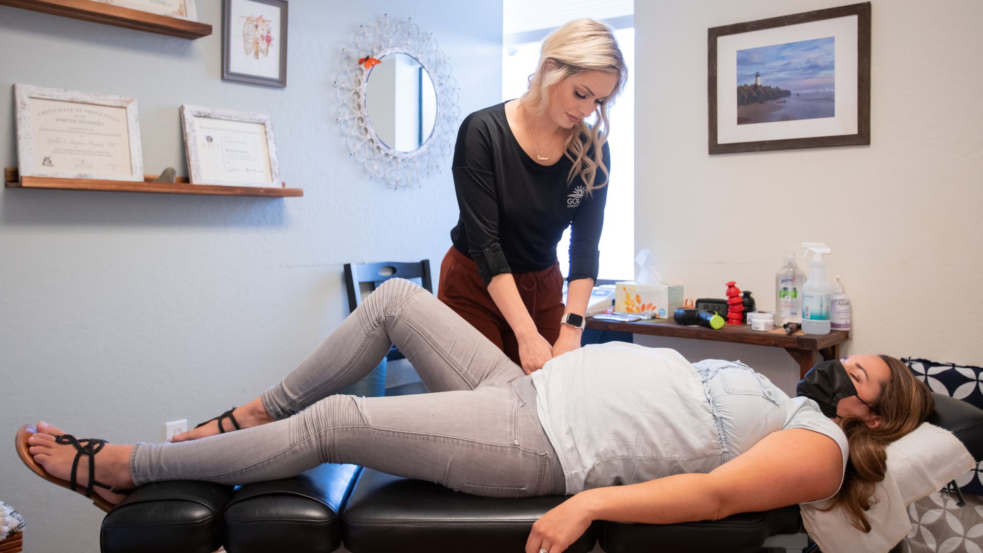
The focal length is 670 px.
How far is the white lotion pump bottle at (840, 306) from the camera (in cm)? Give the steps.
Opposite edges: (840, 277), (840, 330)
True size ≈ 16.8 cm
Size in the image = 330 - 277 = 53 px
Depth = focal length · true size / size in the image = 670 · 16.8 / 53 = 212.4 cm
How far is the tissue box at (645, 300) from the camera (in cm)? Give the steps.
Opposite edges: (615, 298), (683, 302)
True size ≈ 24.5 cm
Size in the image = √((683 - 615)² + (302 - 298)²) = 68 px
Depth = focal length · true size / size in the image = 670 · 24.5 / 68 = 241.4 cm
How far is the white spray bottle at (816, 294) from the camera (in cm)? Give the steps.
Opposite edges: (817, 242), (815, 334)
True size ≈ 28.3 cm
Size in the image = √((817 - 815)² + (334 - 242)²) = 92 px
Depth = focal length · true size / size in the image = 670 · 28.3 / 92 = 206.1 cm
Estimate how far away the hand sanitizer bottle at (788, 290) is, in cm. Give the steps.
Opposite edges: (790, 254), (790, 322)
True size ≈ 21.8 cm
Size in the image = 322 - 254 = 68 px
Depth = focal length · true size / size in the image = 670 · 21.8 / 68 = 214.8 cm
